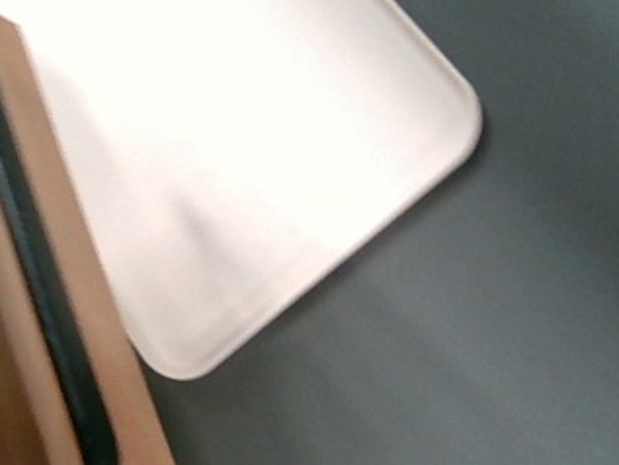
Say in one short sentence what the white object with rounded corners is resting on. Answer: The white object is on a dark grey surface.
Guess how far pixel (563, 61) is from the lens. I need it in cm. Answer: 45
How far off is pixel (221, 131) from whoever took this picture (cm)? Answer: 50
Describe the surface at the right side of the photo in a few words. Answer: A plain, dark grey surface
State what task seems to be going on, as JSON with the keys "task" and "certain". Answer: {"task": "unclear", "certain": false}
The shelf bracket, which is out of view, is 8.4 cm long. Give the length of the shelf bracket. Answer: 8.4 cm
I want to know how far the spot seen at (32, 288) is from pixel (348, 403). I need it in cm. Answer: 28
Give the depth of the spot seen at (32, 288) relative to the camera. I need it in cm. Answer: 23
